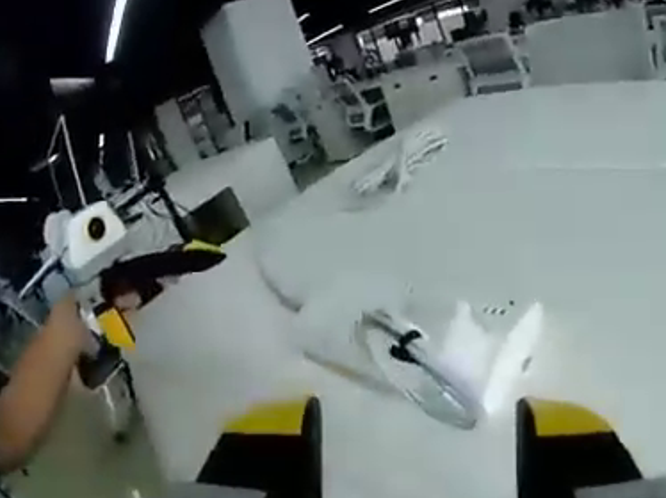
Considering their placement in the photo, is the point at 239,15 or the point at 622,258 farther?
the point at 239,15

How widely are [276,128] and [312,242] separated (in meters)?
4.195

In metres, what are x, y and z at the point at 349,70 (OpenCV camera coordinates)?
(0.146, -2.533, 4.937)

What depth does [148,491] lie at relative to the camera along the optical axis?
261mm

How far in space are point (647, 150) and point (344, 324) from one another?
0.467 m

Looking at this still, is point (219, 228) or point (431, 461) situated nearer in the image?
point (431, 461)

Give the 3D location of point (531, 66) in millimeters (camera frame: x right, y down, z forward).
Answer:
(671, -657, 1081)

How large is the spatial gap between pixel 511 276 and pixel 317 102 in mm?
3716

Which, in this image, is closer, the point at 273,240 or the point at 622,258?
the point at 622,258

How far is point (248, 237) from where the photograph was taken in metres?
0.733

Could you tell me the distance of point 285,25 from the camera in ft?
14.142

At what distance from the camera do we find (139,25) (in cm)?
352.7

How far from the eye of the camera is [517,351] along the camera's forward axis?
0.218 meters

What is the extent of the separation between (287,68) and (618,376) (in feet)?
16.139

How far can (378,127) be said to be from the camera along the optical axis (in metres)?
3.244

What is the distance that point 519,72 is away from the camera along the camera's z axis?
206.9cm

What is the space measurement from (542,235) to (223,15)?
195.17 inches

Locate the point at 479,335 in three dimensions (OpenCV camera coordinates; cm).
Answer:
(8.0, 4.9, 19.5)

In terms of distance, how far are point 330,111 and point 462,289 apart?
3590 mm

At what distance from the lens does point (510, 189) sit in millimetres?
444

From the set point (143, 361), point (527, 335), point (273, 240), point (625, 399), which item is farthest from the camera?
point (273, 240)

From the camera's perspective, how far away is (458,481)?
0.184m

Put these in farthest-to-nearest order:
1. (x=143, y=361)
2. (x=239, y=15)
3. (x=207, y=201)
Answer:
1. (x=239, y=15)
2. (x=207, y=201)
3. (x=143, y=361)
